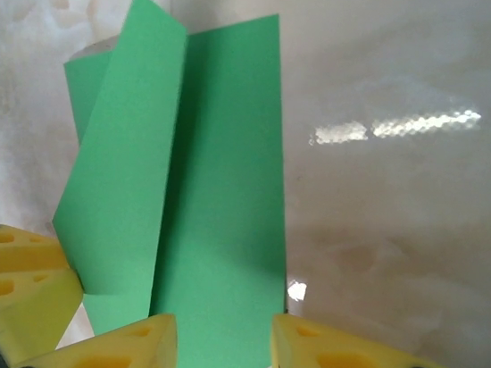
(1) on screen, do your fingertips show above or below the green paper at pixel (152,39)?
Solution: below
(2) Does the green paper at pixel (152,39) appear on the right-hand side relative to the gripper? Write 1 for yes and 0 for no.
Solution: 0
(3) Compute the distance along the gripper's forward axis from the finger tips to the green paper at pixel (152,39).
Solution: ~0.028 meters
